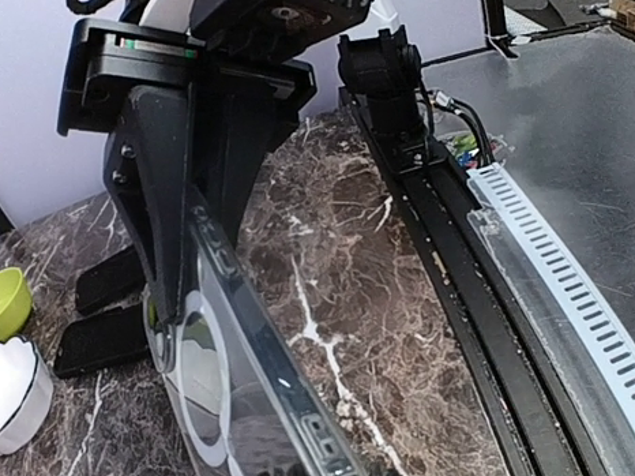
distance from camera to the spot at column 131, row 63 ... 5.6 inches
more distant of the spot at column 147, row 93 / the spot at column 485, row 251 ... the spot at column 485, row 251
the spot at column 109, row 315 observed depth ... 18.6 inches
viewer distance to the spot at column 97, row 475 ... 13.1 inches
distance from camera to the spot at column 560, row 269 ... 14.3 inches
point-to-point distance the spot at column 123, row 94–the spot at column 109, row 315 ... 15.2 inches
